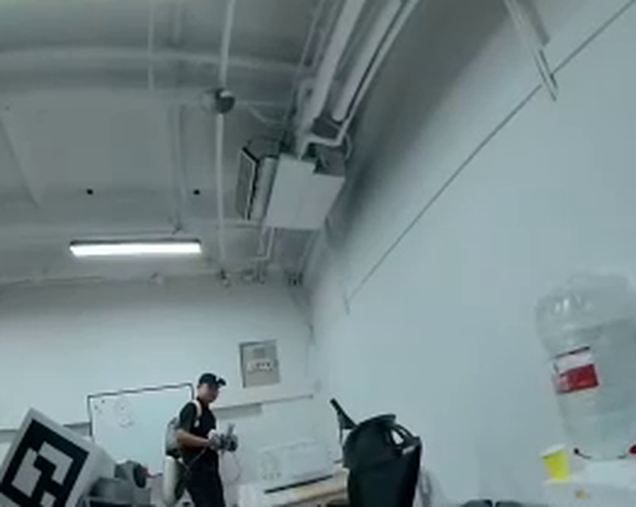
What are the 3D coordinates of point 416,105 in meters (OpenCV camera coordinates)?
(0.524, -0.902, 2.158)

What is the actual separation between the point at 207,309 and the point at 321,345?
147.4 centimetres

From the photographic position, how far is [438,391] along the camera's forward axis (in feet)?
5.83

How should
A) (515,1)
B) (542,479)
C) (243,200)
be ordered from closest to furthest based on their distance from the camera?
(542,479), (515,1), (243,200)

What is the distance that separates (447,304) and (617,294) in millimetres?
1059

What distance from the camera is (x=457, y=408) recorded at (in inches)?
62.40

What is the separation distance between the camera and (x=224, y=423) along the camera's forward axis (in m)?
4.34

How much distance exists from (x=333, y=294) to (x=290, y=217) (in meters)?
0.90

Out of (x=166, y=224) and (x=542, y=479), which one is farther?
(x=166, y=224)

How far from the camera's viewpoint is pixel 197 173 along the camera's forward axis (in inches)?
145.09

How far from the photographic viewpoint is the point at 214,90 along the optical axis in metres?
2.19

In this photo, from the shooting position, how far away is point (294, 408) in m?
4.55

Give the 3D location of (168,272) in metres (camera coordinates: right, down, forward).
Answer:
(-1.807, 0.195, 4.807)

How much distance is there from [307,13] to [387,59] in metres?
0.62

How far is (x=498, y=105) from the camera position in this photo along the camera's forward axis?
4.545 feet

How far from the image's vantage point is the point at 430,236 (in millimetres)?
1905

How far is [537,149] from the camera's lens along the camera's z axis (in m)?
1.15

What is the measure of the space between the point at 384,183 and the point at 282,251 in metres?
2.28

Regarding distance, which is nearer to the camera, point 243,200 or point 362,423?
point 362,423

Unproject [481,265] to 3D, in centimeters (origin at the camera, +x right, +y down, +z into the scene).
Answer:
(66.8, 3.8, 144.5)

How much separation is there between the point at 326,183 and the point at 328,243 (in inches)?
41.38

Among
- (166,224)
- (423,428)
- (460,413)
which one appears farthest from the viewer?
(166,224)

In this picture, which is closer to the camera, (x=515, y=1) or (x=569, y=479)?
(x=569, y=479)
